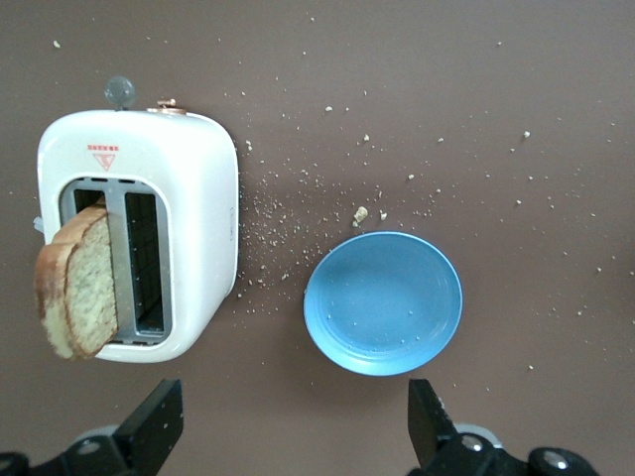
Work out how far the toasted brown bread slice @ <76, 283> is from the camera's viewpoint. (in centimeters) 27.5
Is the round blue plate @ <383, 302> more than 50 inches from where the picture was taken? No
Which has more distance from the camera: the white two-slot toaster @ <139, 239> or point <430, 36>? point <430, 36>
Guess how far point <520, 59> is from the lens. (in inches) 16.6
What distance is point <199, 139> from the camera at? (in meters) 0.343
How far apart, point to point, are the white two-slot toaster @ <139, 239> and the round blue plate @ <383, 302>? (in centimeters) 30.4
